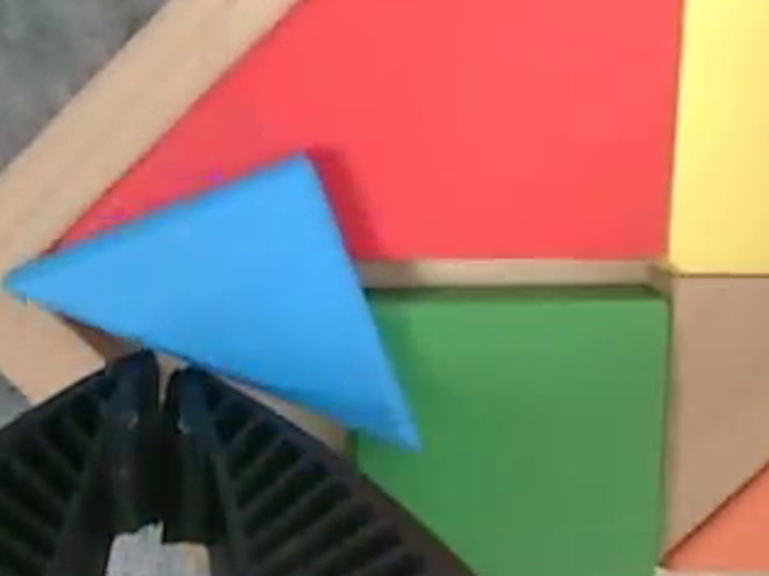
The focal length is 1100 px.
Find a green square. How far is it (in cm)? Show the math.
Pixel: (516, 428)
Opposite edges: (355, 439), (665, 439)
Size in pixels = 665 - 355 = 310 px
Physical size ≈ 3.6 cm
Distance = focal length * physical size / size in pixels = 1100 * 3.6 / 310 = 12.8 cm
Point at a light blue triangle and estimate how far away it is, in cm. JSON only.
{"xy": [235, 286], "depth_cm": 12.4}
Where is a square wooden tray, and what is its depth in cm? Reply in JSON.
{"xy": [172, 47], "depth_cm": 12.2}
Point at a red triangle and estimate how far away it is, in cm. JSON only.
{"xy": [469, 47], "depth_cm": 12.2}
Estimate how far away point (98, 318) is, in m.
0.126
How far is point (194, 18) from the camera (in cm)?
12.1
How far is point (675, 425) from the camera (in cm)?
12.8
